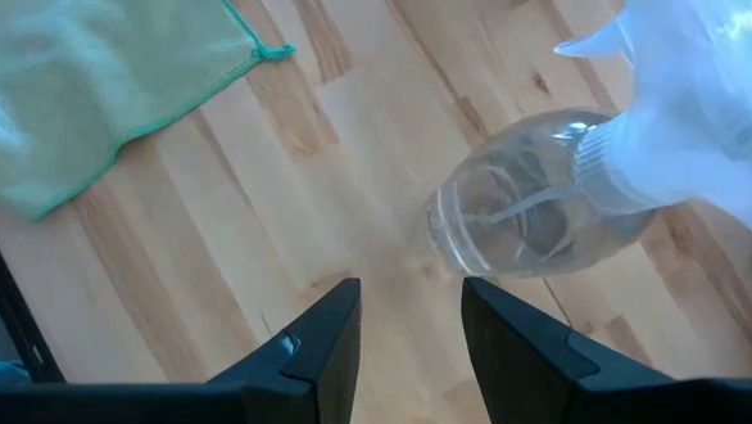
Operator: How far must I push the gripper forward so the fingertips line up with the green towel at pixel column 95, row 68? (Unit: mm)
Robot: 249 mm
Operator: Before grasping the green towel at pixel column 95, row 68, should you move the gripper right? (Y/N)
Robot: N
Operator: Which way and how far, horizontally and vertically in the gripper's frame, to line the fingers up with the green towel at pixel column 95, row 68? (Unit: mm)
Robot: Left by 236 mm / up by 59 mm
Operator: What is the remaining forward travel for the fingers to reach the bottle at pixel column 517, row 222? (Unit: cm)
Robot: 6.7 cm
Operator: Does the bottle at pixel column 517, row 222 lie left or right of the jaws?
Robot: Right
